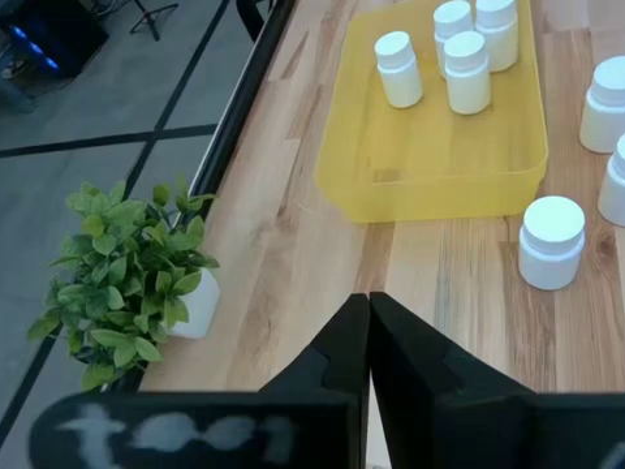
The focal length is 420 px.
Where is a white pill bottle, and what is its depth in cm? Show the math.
Pixel: (392, 46)
Endpoints: (390, 33), (406, 106)
Span in the image = sqrt((406 - 390)^2 + (106 - 33)^2) = 75 px
True span ≈ 7.4 cm
Distance = focal length * true span / span in the image = 420 * 7.4 / 75 = 41.4 cm
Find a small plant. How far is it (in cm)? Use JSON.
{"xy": [132, 261], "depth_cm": 32.5}
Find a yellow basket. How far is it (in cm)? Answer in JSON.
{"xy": [422, 163], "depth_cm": 42.0}
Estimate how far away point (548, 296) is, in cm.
31.5
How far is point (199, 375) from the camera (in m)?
0.383
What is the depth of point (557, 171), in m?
0.365
